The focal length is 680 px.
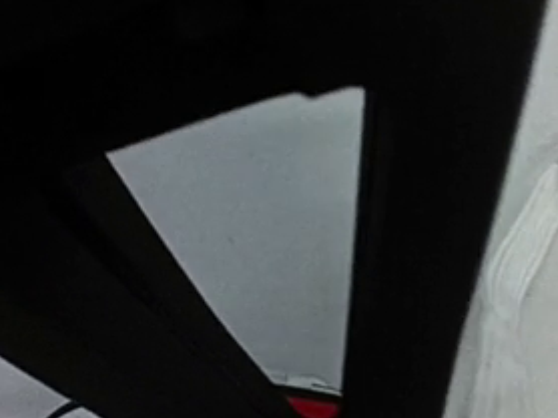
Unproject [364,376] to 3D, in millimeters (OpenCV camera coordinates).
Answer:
(8, 17, 67)

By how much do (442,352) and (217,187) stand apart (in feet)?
0.555

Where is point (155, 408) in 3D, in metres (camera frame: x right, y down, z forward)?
(-0.013, 0.020, 0.067)

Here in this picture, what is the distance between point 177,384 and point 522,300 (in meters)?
0.116

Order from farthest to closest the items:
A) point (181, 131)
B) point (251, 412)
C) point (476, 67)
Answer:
point (181, 131), point (251, 412), point (476, 67)

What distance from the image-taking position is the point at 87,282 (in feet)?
0.209

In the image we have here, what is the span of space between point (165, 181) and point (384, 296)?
0.190m

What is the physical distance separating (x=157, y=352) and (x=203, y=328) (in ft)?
0.039

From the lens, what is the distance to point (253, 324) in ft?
0.658

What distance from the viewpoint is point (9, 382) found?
10.02 inches

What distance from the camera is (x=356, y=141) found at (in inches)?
8.01

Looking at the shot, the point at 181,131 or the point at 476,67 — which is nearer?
the point at 476,67

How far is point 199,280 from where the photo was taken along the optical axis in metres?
0.218

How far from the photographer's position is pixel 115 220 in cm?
7.7

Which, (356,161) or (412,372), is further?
(356,161)

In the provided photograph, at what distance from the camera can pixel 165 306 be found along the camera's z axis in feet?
0.244

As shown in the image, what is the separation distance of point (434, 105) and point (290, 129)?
17.3 centimetres

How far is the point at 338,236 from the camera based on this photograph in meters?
0.195

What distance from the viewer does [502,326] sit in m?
0.158

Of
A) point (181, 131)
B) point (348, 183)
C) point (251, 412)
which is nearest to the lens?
point (251, 412)

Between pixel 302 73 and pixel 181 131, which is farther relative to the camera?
pixel 181 131

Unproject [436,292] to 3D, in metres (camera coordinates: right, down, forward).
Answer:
(0.014, 0.007, 0.059)
